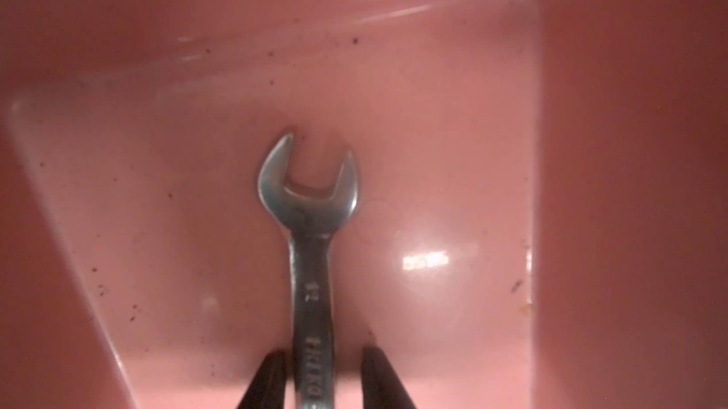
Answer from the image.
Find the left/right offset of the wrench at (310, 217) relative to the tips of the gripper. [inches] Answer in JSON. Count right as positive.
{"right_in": -0.2}
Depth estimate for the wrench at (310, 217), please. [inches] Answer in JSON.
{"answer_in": 3.1}
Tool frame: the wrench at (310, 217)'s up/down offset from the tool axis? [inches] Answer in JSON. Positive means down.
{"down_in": -1.8}
